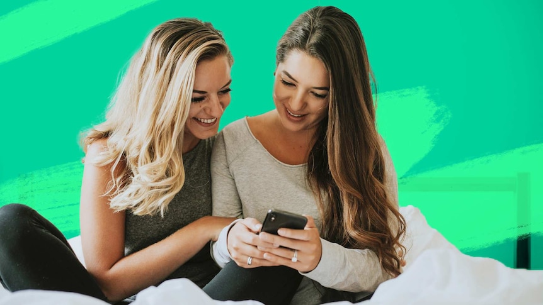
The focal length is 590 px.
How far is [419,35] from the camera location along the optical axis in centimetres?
239

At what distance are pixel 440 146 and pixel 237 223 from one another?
1.34m

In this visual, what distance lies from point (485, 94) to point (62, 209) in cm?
188

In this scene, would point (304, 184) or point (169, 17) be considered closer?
point (304, 184)

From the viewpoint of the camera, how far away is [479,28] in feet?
7.81

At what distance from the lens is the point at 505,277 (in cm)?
110

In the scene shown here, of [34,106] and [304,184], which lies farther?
[34,106]

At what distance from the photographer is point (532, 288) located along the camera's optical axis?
1052mm

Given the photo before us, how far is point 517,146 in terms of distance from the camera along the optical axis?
94.6 inches

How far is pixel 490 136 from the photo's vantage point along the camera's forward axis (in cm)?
241

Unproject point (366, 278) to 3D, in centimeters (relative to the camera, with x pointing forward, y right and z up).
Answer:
(141, 23, -31)

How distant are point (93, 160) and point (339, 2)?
1363 mm

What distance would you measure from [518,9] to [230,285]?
5.75 ft

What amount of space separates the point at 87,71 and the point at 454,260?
1.88 meters

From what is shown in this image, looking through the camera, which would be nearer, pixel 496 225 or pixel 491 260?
pixel 491 260

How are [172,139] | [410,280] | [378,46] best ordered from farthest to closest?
[378,46] > [172,139] > [410,280]

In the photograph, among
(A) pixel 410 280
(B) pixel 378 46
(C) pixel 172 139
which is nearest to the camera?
(A) pixel 410 280

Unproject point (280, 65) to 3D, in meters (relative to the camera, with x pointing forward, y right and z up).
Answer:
(1.52, 0.02, 0.23)

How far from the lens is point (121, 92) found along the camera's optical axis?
153cm

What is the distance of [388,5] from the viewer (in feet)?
7.83

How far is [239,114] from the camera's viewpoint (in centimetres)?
246

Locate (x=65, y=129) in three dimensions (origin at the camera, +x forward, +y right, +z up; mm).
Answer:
(2537, -890, 98)

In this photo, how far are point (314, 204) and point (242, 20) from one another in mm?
1150
